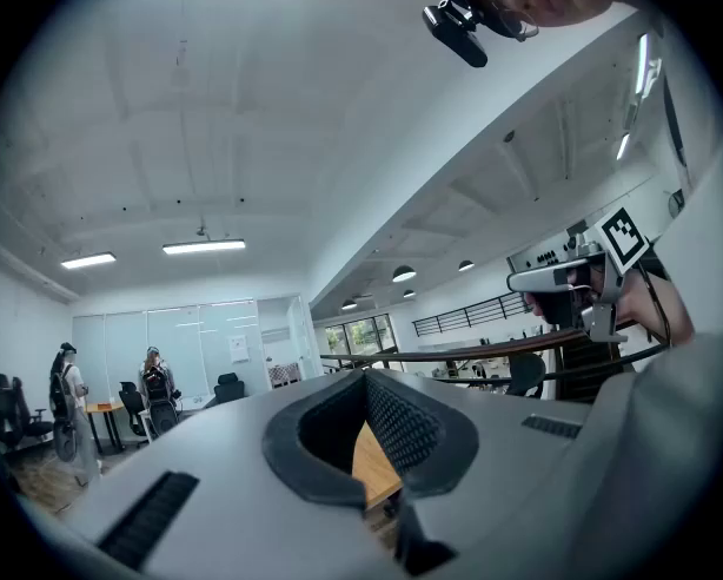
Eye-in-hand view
The camera sees the surface at x=448, y=320 at a depth of 24.8 feet.
The camera sees the surface at x=502, y=177 at a depth of 11.0 feet.
The camera sees the surface at x=471, y=142 at a depth of 2.7 feet.
